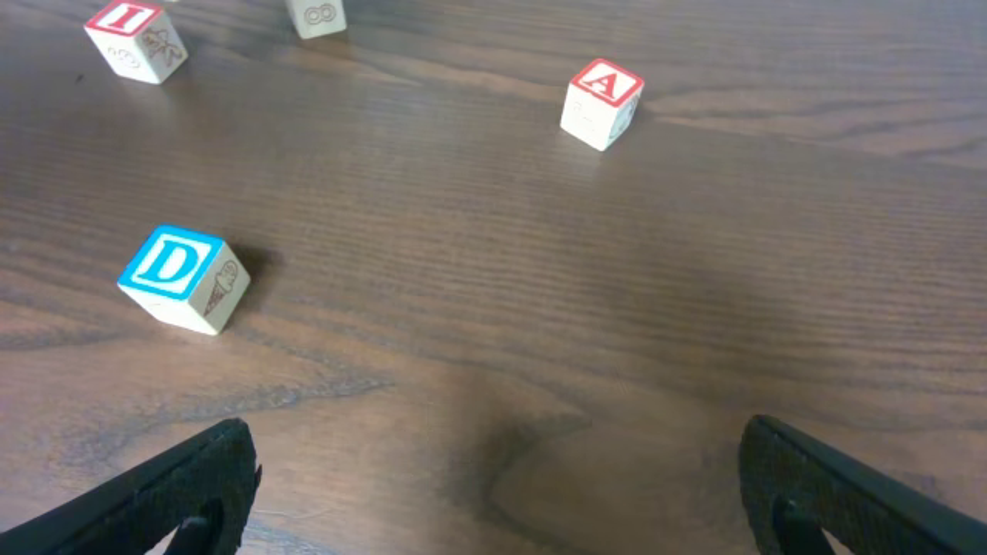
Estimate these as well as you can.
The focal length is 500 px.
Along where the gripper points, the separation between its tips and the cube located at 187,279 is 0.098 meters.
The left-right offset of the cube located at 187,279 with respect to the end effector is 0.115 meters to the left.
